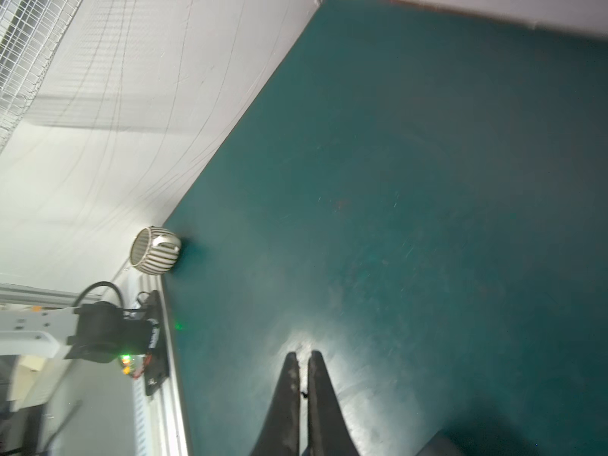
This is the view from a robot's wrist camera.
In the real scene, point (151, 66) and point (50, 406) are separated by 90.8 cm, point to point.
The depth of point (404, 357) is 28.2 cm.
The camera is separated from point (50, 406) by 72.8 cm.
The distance separating point (586, 273) and point (179, 406) is roughly 56.7 cm.
Between point (43, 363) and point (527, 74), the one that comes first in depth is point (527, 74).
For point (586, 273) versus point (151, 66), the deeper object is point (151, 66).
The distance from point (43, 363) to point (527, 74) is 120.4 cm.
